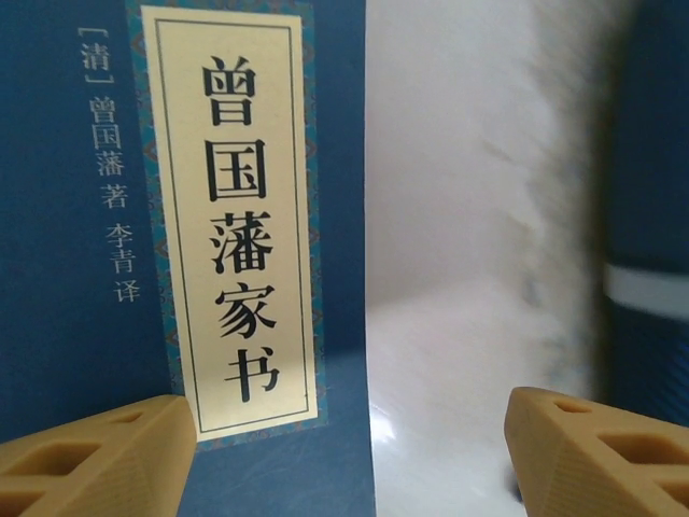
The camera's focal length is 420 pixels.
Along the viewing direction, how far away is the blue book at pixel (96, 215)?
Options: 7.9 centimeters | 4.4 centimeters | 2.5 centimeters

7.9 centimeters

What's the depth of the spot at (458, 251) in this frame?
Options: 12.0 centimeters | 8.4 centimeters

12.0 centimeters

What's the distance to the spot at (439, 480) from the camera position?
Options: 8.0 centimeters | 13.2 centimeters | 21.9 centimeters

13.2 centimeters

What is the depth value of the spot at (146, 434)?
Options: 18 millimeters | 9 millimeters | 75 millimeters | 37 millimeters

75 millimeters

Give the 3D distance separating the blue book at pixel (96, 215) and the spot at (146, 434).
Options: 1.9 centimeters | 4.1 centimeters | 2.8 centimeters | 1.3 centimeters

4.1 centimeters

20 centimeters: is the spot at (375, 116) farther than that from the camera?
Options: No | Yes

No

